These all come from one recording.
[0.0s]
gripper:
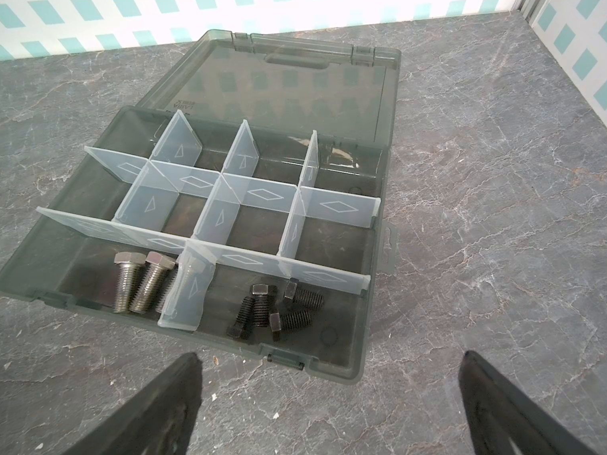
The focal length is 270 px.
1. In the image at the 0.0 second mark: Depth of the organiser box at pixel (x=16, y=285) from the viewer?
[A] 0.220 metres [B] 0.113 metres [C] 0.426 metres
[A] 0.220 metres
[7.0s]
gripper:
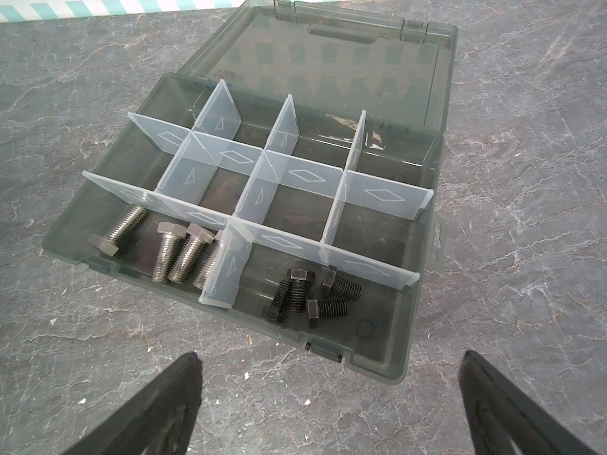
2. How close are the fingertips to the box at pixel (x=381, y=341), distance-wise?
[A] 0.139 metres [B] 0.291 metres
[A] 0.139 metres
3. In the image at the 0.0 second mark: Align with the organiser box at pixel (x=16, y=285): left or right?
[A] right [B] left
[B] left
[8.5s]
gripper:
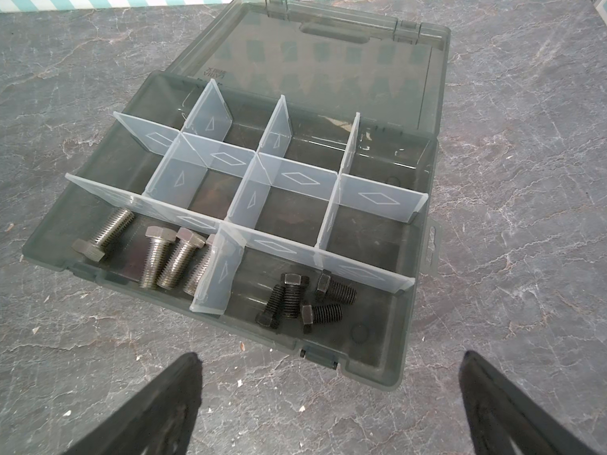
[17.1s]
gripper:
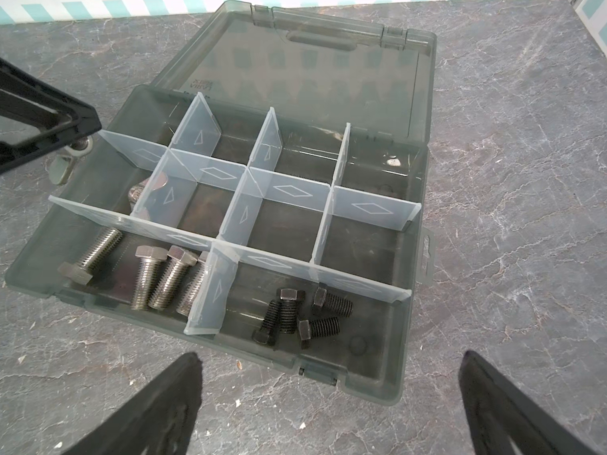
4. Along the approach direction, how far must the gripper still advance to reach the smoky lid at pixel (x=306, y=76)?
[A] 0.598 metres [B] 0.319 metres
[B] 0.319 metres
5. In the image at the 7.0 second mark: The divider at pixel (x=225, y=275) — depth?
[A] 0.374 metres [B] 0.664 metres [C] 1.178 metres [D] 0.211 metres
[D] 0.211 metres
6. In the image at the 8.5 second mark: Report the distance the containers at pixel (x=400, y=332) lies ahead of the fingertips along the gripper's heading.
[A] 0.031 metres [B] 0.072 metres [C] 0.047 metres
[B] 0.072 metres
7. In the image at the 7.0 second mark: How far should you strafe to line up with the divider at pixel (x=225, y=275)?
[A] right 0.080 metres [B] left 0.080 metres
[B] left 0.080 metres
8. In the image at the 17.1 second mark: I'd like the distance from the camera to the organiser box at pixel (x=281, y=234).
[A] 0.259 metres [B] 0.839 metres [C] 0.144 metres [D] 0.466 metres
[A] 0.259 metres
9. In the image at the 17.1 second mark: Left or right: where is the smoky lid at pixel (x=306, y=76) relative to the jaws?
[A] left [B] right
[A] left
